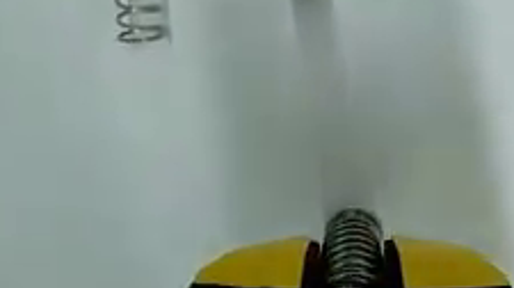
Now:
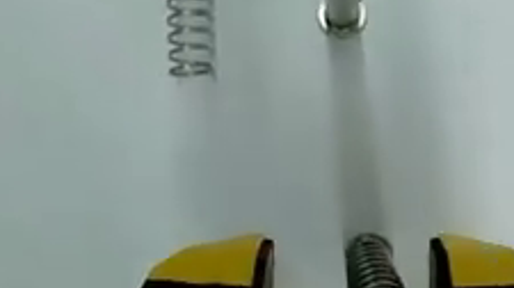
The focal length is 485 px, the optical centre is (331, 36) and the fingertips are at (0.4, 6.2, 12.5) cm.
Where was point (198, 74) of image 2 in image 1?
[150, 39]
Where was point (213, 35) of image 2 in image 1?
out of view
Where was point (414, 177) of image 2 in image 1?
[399, 141]
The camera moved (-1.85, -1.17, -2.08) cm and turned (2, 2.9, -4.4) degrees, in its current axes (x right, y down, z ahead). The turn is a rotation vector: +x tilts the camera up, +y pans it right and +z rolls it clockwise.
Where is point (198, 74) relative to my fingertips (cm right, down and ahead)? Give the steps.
In image 1: (150, 39)
Lens distortion: small
With the camera's turn undone = (150, 39) rotated by (-2, -2.9, 4.4) degrees = (121, 41)
Disparity in x = 121 − 198 = -77 px
Pixels from centre = 121 − 331 = -210 px
Depth = (focal length × move right − pixels from centre × move ahead) ÷ disparity = (485 × (-1.85) − (-210) × (-2.08)) ÷ (-77) = (-897.25 − 436.8) ÷ (-77) = -1334.05 ÷ (-77) = 17.3 cm
Right of the camera ≈ -4.9 cm
Down from the camera ≈ 1.4 cm
From the fingertips = (right, down, depth) − fingertips = (-4.9, 1.4, 17.3) − (0.4, 6.2, 12.5) = (-5.3, -4.8, 4.8) cm
Would the fingertips close on that exact spot? no
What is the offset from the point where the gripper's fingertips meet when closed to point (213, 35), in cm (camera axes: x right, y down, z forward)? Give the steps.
In image 1: out of view, so can't triangulate
Depth by eye ≈ 17.3 cm
Right of the camera = (x − centre x) × depth ÷ focal length = (213 − 331) × 17.3 ÷ 485 = -4.2 cm
Down from the camera = (y − centre y) × depth ÷ focal length = (35 − 36) × 17.3 ÷ 485 = 0.0 cm
From the fingertips = (right, down, depth) − fingertips = (-4.2, 0.0, 17.3) − (0.4, 6.2, 12.5) = (-4.6, -6.2, 4.8) cm
Would the fingertips close on that exact spot? no
